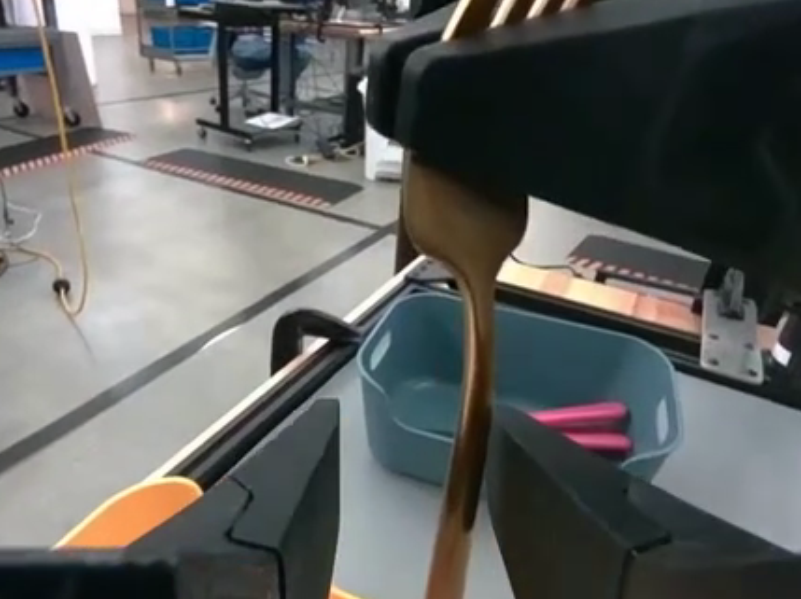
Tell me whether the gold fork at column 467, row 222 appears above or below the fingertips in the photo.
In the photo, the gold fork at column 467, row 222 is above the fingertips.
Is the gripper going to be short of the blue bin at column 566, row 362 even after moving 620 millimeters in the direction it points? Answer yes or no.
No
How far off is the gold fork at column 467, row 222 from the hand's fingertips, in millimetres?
Distance is 41 millimeters.
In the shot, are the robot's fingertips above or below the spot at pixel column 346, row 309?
In the shot, the robot's fingertips are below the spot at pixel column 346, row 309.
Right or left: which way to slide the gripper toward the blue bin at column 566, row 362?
Right.
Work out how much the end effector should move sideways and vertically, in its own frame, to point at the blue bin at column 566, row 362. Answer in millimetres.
Move the gripper 150 millimeters to the right and 136 millimeters down.
